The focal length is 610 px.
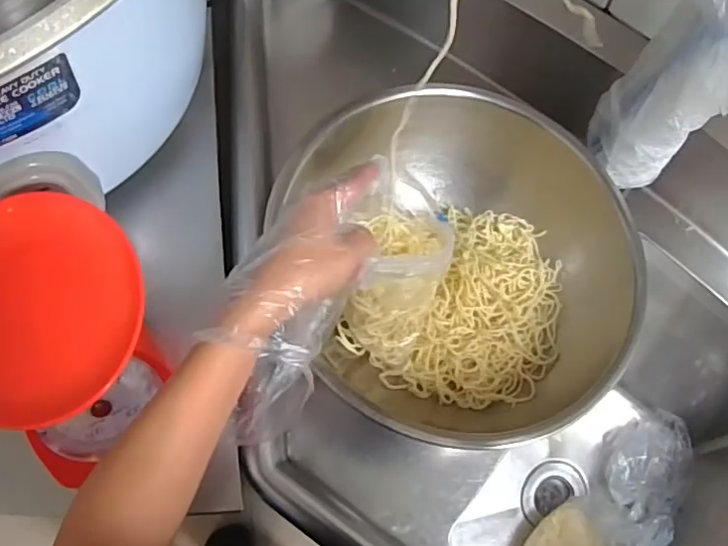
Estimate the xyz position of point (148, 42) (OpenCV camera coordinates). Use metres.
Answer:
(-0.178, -0.195, 0.466)

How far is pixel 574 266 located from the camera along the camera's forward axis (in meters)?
0.635

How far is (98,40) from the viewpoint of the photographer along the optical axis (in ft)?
1.375

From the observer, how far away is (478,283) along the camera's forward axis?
60.6cm

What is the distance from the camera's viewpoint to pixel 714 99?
0.476 meters

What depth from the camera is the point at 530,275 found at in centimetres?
62.6

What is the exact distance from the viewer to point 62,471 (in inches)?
16.19

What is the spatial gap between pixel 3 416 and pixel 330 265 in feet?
0.763

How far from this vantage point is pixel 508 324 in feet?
1.982

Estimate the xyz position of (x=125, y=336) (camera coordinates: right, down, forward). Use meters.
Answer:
(-0.147, 0.041, 0.360)

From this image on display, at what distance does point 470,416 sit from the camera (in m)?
0.564

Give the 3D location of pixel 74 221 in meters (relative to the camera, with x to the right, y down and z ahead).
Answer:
(-0.183, -0.032, 0.356)

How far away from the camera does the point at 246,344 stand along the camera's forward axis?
35.6cm

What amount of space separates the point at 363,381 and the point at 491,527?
1.537 feet

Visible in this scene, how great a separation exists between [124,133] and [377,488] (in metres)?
0.406
